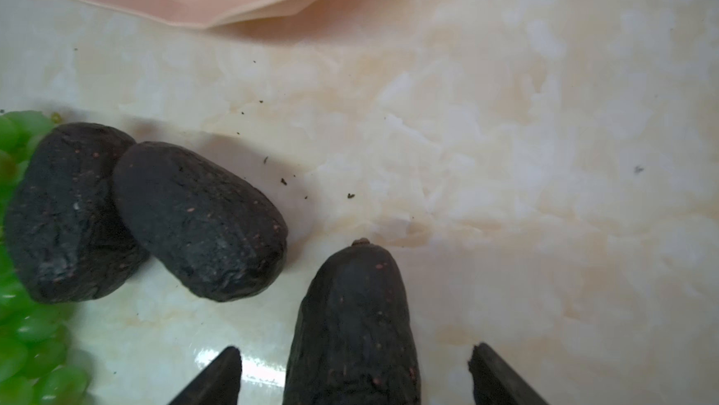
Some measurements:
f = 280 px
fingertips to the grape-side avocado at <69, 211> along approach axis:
2.0 inches
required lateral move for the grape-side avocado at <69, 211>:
left
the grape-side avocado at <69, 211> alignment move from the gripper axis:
5.0 inches left / 1.1 inches up
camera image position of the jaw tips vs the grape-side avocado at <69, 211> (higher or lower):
lower
